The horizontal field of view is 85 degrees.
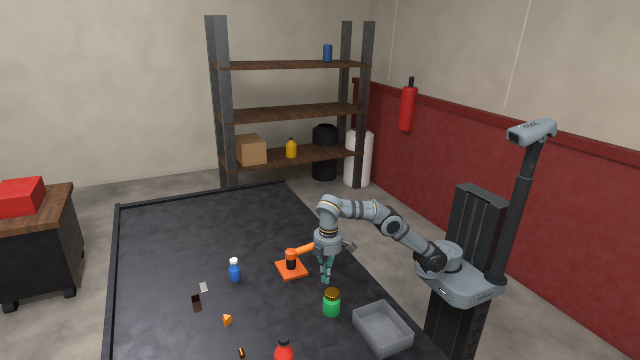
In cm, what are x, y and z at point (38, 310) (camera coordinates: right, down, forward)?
(-193.4, 89.7, 238.5)

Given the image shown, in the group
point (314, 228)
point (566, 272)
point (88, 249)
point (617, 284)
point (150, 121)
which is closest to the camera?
point (314, 228)

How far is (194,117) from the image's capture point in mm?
4403

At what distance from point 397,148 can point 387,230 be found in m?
2.866

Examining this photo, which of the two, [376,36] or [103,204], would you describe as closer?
[103,204]

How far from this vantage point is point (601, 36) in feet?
8.365

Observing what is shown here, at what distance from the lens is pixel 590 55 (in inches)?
103.55

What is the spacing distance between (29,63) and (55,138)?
791 millimetres

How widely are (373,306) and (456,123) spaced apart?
7.580ft

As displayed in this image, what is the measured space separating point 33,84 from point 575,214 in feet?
16.351

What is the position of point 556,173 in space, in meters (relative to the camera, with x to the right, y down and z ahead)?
(1.639, -0.045, 2.406)

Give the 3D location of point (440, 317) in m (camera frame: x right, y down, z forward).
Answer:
(0.611, 0.698, 1.761)

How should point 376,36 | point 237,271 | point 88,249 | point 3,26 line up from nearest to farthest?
point 237,271, point 88,249, point 3,26, point 376,36

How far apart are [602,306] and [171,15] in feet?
15.391

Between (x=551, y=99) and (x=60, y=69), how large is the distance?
4742 mm

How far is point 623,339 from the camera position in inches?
86.41

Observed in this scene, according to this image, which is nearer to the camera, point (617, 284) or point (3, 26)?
point (617, 284)

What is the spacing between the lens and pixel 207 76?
428.7 centimetres

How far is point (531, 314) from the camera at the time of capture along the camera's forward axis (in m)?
2.491

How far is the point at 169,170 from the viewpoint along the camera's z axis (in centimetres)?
451.6

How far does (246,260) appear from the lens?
5.244 feet

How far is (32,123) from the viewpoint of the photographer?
12.126 ft

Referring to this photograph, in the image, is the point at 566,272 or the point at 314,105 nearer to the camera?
the point at 566,272
